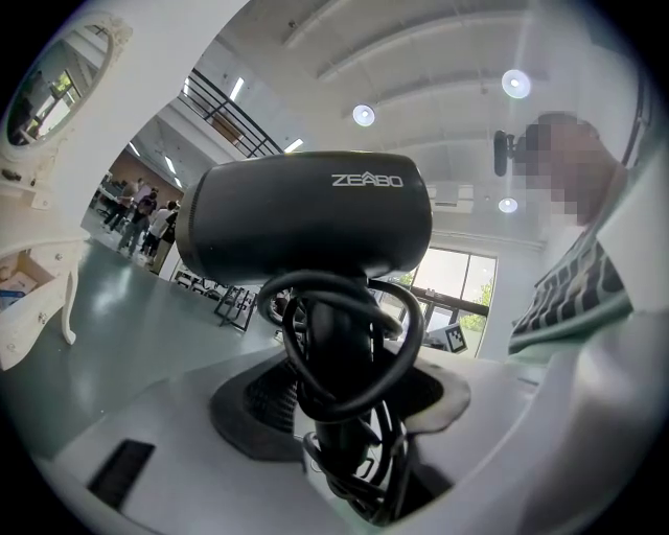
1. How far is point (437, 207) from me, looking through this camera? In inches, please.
about 164.6 inches
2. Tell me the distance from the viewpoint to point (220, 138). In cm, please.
about 213.2 centimetres
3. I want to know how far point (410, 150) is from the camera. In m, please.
about 3.918 metres
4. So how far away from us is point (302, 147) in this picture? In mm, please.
about 5312 millimetres
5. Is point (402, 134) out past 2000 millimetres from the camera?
yes
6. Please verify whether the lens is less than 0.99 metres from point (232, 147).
no
